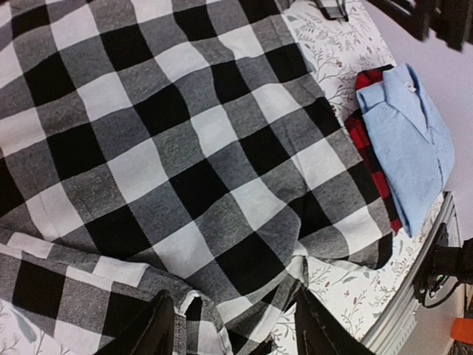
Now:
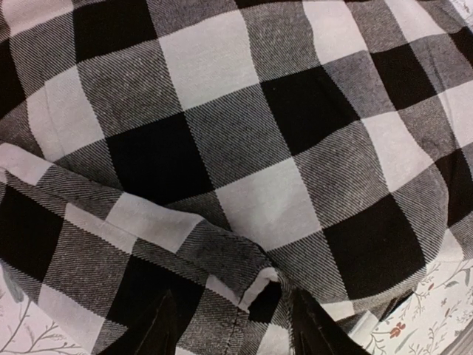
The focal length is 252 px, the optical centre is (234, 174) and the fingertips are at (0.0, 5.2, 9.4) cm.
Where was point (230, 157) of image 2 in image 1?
[157, 226]
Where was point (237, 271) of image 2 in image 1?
[173, 294]
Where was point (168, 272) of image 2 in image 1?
[135, 299]
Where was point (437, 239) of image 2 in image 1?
[290, 251]
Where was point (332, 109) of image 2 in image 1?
[213, 188]
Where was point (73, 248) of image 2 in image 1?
[73, 294]
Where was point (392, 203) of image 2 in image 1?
[256, 236]
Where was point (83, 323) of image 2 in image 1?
[87, 341]
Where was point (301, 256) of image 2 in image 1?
[206, 275]
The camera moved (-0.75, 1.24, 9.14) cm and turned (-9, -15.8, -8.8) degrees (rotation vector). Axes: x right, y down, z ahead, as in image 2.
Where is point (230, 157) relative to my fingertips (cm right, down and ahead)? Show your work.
In image 1: (157, 226)
Lens distortion: too large to triangulate
Estimated depth ≈ 11.5 cm
Right of the camera = (x − centre x) × depth / focal length = (230 − 234) × 11.5 / 252 = -0.2 cm
Down from the camera = (y − centre y) × depth / focal length = (157 − 174) × 11.5 / 252 = -0.8 cm
From the fingertips = (right, down, depth) − fingertips = (-0.2, -0.8, 11.5) − (0.0, 5.2, 9.4) = (-0.2, -6.0, 2.1) cm
Between the fingers? no
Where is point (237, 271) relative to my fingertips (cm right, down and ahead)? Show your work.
In image 1: (173, 294)
Lens distortion: too large to triangulate
Estimated depth ≈ 10.4 cm
Right of the camera ≈ 0.1 cm
Down from the camera ≈ 4.2 cm
From the fingertips = (right, down, depth) − fingertips = (0.1, 4.2, 10.4) − (0.0, 5.2, 9.4) = (0.1, -1.0, 1.0) cm
Between the fingers? maybe
